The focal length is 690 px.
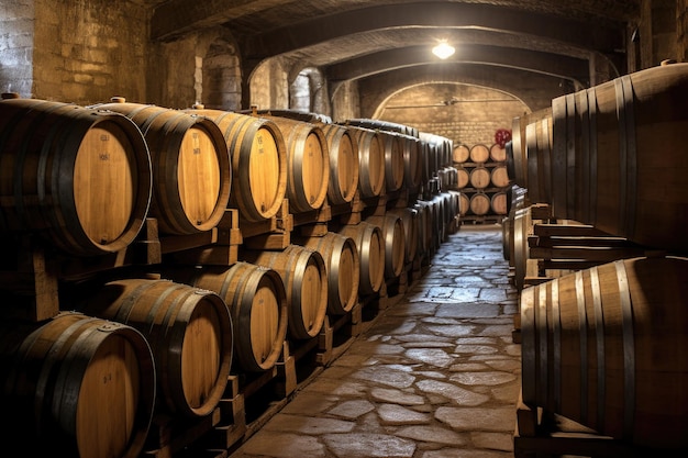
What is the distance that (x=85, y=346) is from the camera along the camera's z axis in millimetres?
2461

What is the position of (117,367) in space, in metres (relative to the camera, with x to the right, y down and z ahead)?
(-0.87, 0.53, 2.64)

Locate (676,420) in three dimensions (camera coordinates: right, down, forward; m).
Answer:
(1.04, 0.60, 2.18)

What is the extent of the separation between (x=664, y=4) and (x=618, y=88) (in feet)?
19.5

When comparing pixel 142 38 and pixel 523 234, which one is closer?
pixel 523 234

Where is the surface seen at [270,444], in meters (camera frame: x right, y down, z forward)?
(-0.39, 1.16, 3.73)

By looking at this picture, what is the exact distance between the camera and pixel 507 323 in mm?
6648

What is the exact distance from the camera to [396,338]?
614cm

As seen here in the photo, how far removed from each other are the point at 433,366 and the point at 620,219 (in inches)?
123

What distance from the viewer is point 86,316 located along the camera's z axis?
2699 mm

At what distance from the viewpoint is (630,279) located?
7.67 feet

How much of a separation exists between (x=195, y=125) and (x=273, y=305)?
1.19 m

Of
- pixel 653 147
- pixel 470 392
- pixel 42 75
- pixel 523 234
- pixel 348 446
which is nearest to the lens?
pixel 653 147

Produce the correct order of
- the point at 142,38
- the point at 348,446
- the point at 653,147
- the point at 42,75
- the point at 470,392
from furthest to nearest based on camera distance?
the point at 142,38 → the point at 42,75 → the point at 470,392 → the point at 348,446 → the point at 653,147

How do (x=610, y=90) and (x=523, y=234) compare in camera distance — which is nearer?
(x=610, y=90)

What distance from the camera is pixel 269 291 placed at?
13.4 feet

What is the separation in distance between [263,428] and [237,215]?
1.23 metres

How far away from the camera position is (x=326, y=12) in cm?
1239

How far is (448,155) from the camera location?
14.7 meters

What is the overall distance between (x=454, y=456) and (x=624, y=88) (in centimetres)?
205

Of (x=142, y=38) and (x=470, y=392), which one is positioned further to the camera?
(x=142, y=38)

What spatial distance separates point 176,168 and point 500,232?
13.0 metres

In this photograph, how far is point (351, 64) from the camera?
16.8 metres
